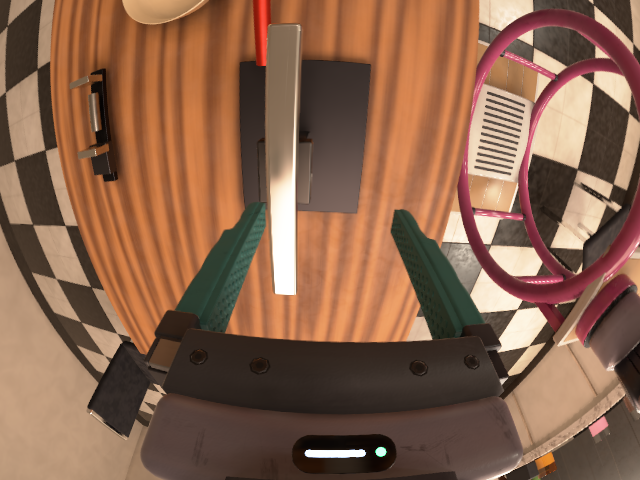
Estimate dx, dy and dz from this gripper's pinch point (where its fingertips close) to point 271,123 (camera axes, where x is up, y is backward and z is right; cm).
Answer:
(7.0, -1.0, -4.1)

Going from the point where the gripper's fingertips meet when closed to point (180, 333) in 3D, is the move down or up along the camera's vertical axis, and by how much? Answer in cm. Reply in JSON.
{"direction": "down", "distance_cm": 4.2}

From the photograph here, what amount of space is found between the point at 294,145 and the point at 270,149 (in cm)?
1.8

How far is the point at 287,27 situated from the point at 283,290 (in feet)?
0.745

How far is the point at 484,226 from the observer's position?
1344 millimetres

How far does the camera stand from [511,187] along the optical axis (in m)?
1.029

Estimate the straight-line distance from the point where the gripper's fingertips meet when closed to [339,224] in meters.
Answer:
0.302

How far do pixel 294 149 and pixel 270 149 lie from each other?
0.71 inches

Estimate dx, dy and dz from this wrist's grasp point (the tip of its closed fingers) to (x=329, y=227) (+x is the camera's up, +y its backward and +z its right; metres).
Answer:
(0.008, -0.304, 0.011)

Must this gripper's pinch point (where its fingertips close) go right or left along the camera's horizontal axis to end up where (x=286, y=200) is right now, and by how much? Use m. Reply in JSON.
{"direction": "left", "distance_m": 0.033}

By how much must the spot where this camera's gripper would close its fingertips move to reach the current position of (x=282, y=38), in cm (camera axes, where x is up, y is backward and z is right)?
(12.4, 2.2, -3.2)

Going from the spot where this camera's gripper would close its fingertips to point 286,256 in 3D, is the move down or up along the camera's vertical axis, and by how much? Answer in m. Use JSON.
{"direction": "down", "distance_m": 0.029}

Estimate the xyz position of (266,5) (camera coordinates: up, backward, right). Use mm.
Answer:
(274, -221, -62)

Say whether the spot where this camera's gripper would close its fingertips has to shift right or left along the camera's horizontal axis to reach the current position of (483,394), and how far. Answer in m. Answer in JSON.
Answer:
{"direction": "right", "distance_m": 0.032}

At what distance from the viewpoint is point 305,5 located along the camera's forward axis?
28.2 cm

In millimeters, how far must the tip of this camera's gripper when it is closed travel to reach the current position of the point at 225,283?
89

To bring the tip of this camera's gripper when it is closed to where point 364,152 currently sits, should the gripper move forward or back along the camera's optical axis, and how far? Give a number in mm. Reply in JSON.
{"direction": "forward", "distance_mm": 234}

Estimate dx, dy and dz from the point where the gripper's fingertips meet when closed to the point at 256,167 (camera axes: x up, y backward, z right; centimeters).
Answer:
(9.9, -23.0, -10.5)

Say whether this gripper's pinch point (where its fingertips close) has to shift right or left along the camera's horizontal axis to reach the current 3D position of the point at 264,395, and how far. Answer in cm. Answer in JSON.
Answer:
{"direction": "left", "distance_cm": 1.8}

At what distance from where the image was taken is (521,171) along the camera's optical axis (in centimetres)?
89.6
